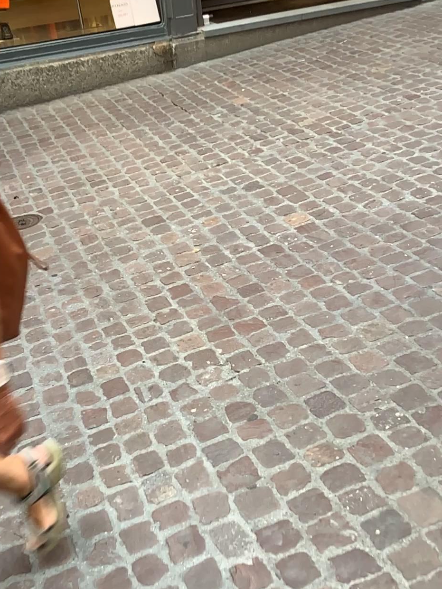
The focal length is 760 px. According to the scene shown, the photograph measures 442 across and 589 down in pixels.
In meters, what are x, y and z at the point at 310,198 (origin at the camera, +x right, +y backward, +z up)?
(0.41, -3.51, 0.44)

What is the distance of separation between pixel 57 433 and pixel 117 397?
0.22 meters

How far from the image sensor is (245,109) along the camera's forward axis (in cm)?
488

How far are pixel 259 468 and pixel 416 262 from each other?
119 centimetres

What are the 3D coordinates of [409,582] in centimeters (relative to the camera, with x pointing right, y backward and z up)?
(40, -160, -60)

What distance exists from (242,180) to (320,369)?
5.68ft

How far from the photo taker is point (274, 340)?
2512 millimetres

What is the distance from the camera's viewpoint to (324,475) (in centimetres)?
192

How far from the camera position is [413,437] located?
78.2 inches

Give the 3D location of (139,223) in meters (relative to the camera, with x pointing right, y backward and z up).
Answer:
(-0.39, -3.57, 0.34)

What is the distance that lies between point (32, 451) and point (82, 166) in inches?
112

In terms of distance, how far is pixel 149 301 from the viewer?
9.45 ft

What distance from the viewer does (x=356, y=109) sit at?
4.53 metres

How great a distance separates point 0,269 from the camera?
4.17 feet

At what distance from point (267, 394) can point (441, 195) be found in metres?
1.52

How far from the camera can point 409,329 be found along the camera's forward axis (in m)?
2.44

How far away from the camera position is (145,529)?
1855mm
